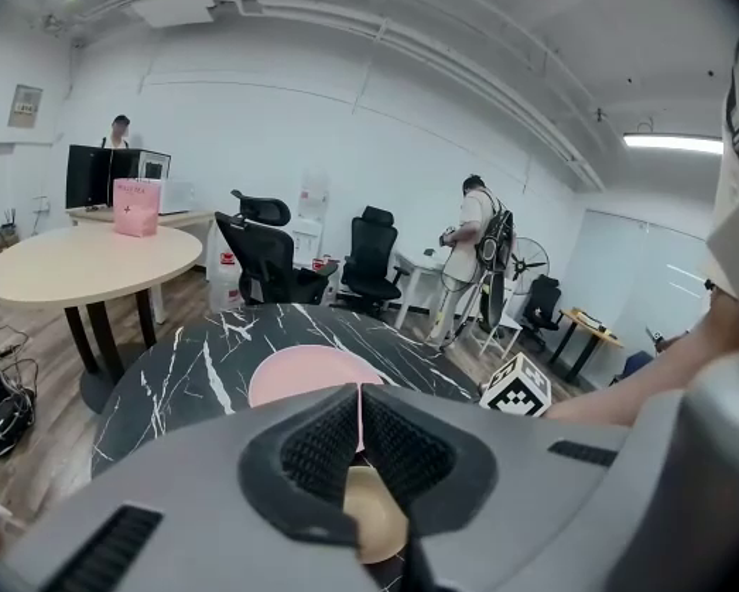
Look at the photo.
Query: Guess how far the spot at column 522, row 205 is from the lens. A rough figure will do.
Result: 249 cm
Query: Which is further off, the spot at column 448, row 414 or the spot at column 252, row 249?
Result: The spot at column 252, row 249
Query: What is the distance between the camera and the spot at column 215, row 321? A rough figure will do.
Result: 47 cm
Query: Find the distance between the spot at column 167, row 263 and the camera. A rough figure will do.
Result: 57 cm
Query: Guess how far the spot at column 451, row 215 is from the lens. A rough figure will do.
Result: 233 cm
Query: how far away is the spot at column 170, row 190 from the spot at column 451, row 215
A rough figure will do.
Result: 274 cm
